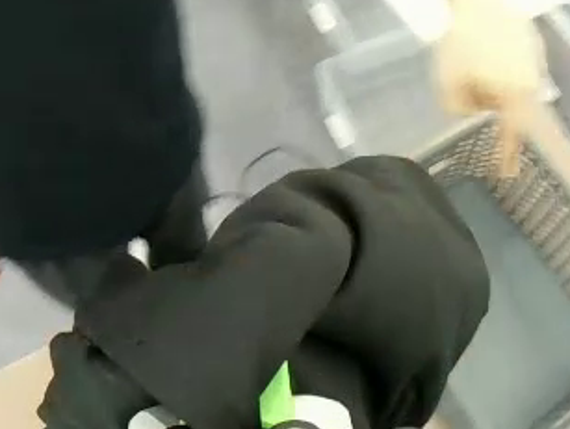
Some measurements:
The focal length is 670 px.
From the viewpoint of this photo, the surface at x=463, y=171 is 76.3 centimeters away.
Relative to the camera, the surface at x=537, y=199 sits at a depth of 70.3 centimeters.
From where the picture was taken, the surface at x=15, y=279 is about 165.2 centimeters away.
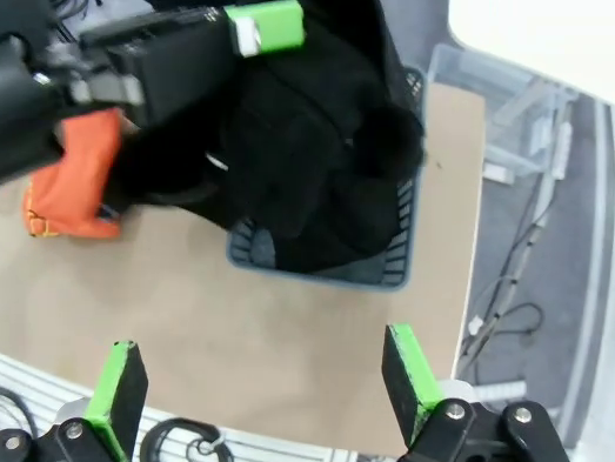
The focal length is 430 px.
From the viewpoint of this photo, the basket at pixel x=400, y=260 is 53.2 centimeters away.
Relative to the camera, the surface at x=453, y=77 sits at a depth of 156.0 centimeters.
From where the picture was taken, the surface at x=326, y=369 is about 60.1 centimeters away.
